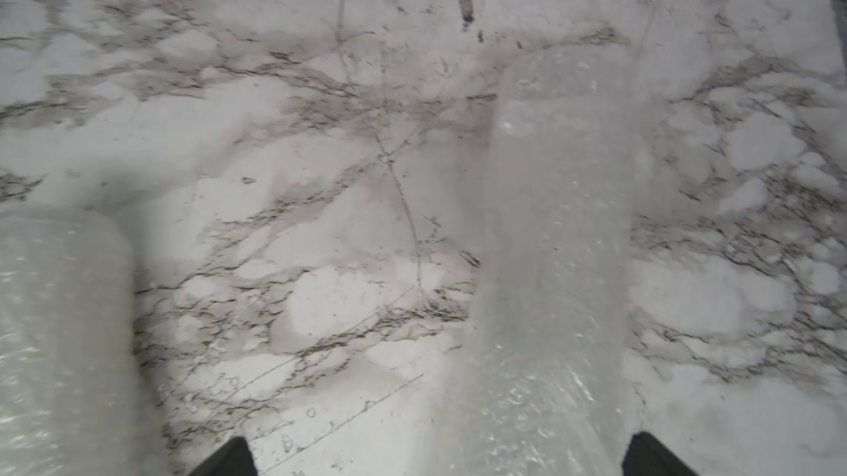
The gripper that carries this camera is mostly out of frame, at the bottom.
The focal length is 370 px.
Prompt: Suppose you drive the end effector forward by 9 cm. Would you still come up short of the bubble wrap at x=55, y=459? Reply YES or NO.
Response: NO.

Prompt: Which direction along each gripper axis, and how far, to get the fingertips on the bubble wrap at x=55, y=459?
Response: Left 18.0 cm, down 7.1 cm, forward 5.1 cm.

